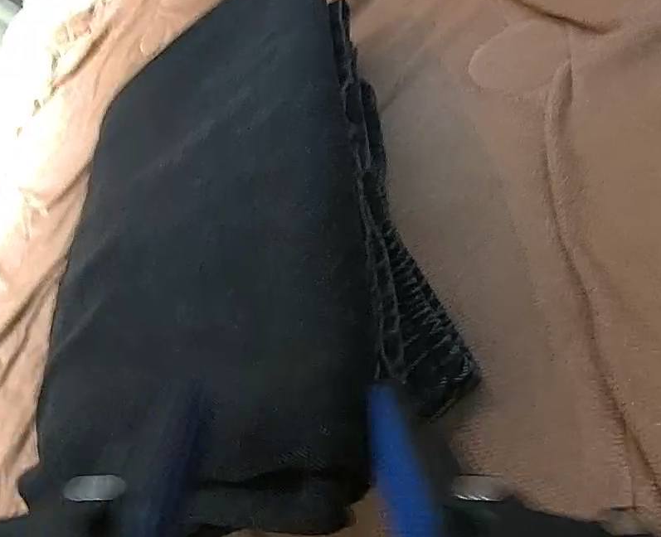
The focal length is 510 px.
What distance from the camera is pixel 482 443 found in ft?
0.520

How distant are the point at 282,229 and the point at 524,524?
0.110 meters

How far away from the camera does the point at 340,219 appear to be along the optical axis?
5.99 inches

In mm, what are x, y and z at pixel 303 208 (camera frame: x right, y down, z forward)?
(-8, -18, 157)

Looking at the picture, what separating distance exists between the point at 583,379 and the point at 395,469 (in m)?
0.094

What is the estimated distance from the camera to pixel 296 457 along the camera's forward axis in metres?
0.117

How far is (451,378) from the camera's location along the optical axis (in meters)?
0.166

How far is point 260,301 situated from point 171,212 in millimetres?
62

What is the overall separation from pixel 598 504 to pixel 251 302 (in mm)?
120

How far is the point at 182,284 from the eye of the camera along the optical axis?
167 mm

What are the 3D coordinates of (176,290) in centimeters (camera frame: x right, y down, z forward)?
(-5.1, 0.7, 16.7)

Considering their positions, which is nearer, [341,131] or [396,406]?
[396,406]

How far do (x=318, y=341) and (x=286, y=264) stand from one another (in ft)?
0.092

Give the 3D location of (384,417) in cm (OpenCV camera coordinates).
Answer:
(1.1, 3.0, 10.3)

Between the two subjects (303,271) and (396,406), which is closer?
(396,406)

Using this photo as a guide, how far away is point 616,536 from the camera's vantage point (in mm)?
69

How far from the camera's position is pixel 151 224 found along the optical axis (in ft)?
0.613

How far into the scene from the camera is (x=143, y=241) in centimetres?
18.4

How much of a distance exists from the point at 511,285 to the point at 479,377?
0.036 meters

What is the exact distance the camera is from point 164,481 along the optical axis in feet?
0.260
